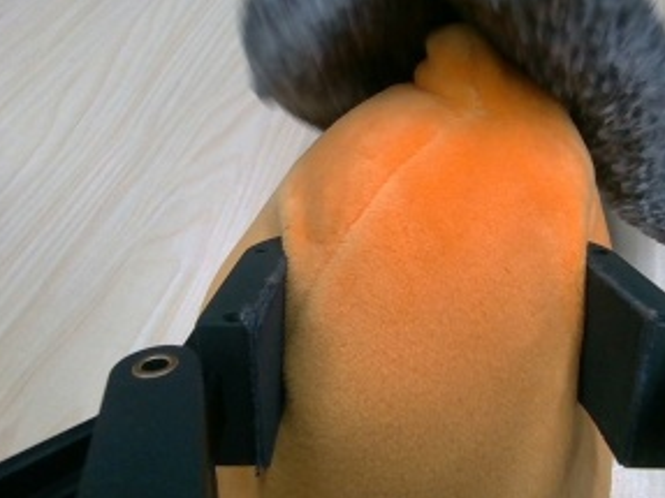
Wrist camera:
(1) Assess if point [244, 86] is at a larger distance from the camera than point [376, 195].
Solution: yes
(2) Tell me the distance from the viewpoint to point [235, 369]. Measure in centimetres.
Solution: ~7.1 cm
(3) How far does the camera sit from point [559, 1]? Measure in centimetres.
Solution: ~9.0 cm
(4) please estimate depth for point [515, 286]
Measure in centimetres.
Solution: ~7.9 cm
(5) Give me the range from the camera to point [195, 35]. Measure in centimetres.
Solution: ~35.2 cm
(6) Point [452, 357] is how far from the camera? Measure in centimetres.
Solution: ~7.7 cm
(7) Give me the direct distance from point [195, 35] to point [235, 369]. Measure in centimetres.
Solution: ~33.5 cm
